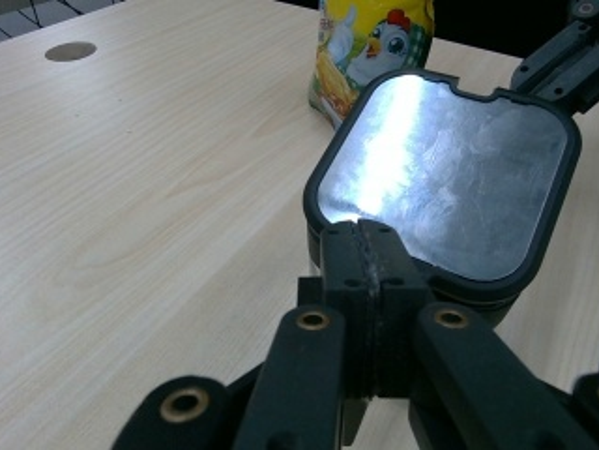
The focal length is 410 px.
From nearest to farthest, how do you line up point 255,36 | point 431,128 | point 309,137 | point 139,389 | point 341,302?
point 341,302 < point 431,128 < point 139,389 < point 309,137 < point 255,36

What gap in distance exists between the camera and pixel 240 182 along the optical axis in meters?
0.28

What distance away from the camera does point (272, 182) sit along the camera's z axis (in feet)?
0.92

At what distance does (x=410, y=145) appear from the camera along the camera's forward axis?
0.488ft

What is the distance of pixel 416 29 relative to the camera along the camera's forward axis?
0.806ft

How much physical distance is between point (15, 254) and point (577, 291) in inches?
12.46

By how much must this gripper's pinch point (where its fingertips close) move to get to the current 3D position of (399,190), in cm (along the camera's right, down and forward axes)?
(1.9, -2.0, 2.9)

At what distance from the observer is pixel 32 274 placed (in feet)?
0.76

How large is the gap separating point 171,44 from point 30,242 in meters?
0.28

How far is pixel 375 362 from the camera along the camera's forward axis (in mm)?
74

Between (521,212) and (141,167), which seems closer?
(521,212)

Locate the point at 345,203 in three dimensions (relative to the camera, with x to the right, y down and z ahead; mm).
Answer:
(16, -7, 137)

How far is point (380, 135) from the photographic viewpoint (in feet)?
0.50

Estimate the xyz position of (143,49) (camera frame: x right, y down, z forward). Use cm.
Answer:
(-16.2, -18.2, 43.1)

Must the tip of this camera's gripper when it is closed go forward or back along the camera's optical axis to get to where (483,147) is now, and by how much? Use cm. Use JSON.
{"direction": "forward", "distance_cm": 3.0}

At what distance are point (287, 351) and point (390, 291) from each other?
0.02 metres

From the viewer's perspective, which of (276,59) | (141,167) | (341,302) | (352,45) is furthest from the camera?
(276,59)

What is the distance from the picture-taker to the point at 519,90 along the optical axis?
165mm

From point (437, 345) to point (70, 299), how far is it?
21.2 cm

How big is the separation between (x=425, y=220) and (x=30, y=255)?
0.731ft

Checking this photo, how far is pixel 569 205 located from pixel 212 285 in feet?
0.78

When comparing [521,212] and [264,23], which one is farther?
[264,23]

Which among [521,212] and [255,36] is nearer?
[521,212]

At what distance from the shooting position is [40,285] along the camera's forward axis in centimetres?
22.5

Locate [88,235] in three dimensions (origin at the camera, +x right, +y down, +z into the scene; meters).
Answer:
(-0.125, 0.006, 0.249)

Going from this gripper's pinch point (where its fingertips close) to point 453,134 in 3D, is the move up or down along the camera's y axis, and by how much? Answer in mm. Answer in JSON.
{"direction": "up", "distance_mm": 41}

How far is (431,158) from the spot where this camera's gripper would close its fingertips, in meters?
0.06
